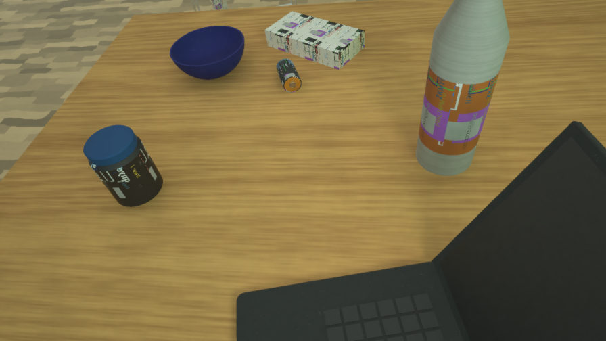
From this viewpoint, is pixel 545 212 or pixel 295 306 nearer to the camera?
pixel 545 212

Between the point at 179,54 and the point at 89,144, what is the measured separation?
1.051 ft

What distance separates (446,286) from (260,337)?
20.1 centimetres

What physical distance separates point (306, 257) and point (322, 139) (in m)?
0.205

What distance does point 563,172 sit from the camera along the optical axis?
0.299 m

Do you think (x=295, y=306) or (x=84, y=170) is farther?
(x=84, y=170)

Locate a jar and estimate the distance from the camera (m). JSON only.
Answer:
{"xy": [123, 165], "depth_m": 0.493}

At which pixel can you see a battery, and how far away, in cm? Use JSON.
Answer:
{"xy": [288, 75], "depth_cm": 67.0}

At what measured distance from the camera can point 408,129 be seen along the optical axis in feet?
1.954

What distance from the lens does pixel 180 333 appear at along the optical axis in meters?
0.424

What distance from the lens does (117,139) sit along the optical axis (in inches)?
19.62

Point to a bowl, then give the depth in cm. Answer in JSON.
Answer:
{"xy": [208, 51], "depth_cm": 78.9}

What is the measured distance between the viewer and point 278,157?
58.6 cm

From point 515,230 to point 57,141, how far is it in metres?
0.702

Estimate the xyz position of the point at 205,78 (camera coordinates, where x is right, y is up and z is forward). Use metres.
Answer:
(-0.179, 0.170, 0.716)

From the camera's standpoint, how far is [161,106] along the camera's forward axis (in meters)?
0.706

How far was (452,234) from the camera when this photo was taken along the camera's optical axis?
468 mm

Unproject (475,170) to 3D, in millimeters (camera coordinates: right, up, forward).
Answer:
(235, 0, 529)

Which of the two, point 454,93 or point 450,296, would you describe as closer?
point 450,296

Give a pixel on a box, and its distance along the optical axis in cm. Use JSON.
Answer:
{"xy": [316, 39], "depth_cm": 73.1}

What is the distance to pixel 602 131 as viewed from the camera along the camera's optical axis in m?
0.550
